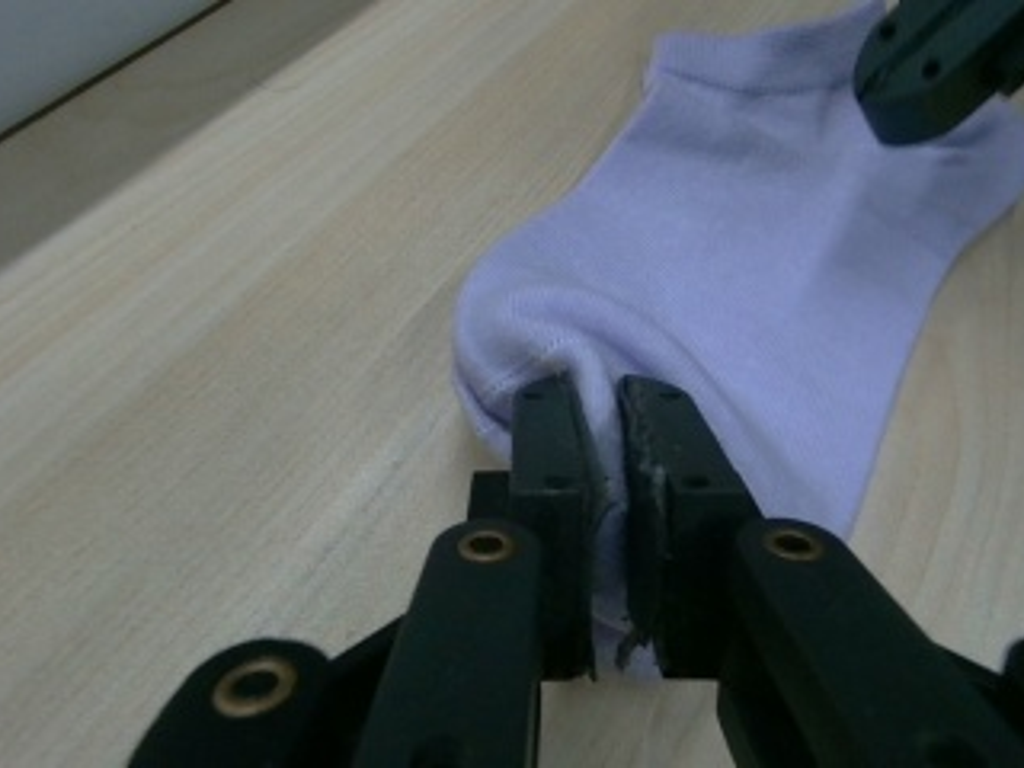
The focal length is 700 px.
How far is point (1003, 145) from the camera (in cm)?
18.7
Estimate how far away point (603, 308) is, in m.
0.116
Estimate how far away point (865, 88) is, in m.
0.129
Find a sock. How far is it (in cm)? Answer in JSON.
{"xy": [731, 267], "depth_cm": 15.6}
